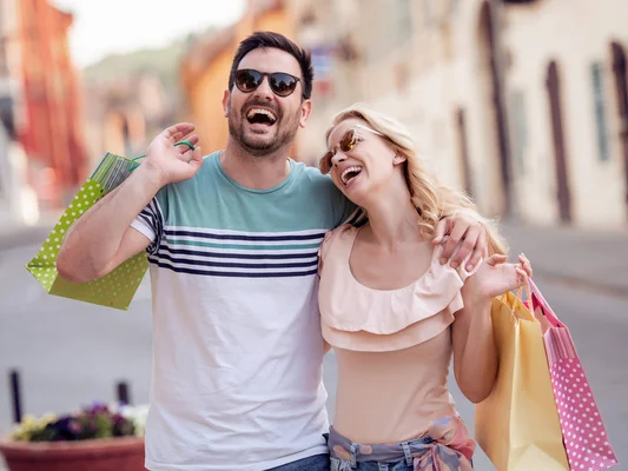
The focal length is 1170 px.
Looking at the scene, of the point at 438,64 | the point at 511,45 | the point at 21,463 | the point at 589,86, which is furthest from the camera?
the point at 438,64

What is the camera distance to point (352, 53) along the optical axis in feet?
129

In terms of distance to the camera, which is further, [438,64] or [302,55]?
[438,64]

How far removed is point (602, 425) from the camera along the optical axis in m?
3.11

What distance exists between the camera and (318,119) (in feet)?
152

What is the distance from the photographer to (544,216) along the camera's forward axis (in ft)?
82.7

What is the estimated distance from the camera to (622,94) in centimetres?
2009

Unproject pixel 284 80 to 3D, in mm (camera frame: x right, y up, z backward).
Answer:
(-88, 463, -3495)

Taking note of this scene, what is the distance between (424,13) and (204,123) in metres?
47.4

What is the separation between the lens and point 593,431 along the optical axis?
311cm

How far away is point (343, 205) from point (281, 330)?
48 cm

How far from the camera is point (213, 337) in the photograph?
3317 mm

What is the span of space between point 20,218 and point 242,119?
5188 cm

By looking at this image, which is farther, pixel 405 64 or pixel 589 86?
pixel 405 64

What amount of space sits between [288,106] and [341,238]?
0.42m

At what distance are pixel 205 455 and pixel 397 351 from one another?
614mm

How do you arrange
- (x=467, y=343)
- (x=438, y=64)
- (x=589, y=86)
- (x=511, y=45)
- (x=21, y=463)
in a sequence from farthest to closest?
1. (x=438, y=64)
2. (x=511, y=45)
3. (x=589, y=86)
4. (x=21, y=463)
5. (x=467, y=343)

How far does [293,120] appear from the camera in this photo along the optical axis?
11.5 feet

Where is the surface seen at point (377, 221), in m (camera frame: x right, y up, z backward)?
(0.19, 0.04, -3.41)

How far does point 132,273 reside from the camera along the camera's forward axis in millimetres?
3602

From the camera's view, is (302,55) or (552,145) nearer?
(302,55)

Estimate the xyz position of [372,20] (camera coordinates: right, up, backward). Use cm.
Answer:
(188, 688, -3740)

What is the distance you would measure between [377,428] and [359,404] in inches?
3.4
